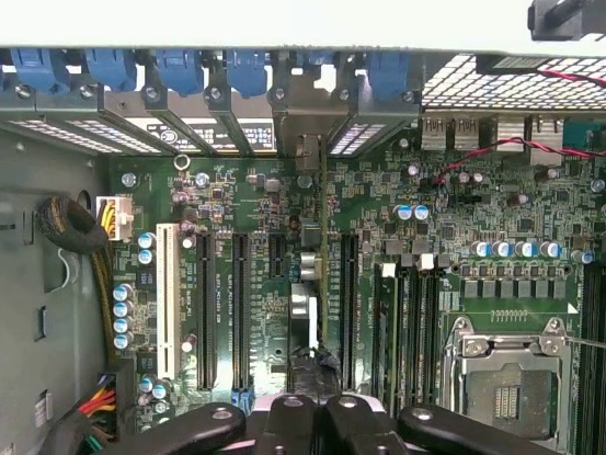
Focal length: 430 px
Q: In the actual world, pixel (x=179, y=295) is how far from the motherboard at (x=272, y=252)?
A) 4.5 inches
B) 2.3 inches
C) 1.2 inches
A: B
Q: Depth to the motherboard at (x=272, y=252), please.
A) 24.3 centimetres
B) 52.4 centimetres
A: A
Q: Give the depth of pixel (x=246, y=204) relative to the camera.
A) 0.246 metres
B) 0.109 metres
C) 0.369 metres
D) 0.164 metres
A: A
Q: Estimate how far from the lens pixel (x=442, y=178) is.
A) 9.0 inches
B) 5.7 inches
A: A
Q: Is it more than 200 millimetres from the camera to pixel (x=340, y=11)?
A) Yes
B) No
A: B
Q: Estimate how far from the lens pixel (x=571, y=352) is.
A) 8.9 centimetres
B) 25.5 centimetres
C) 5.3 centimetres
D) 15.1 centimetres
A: B
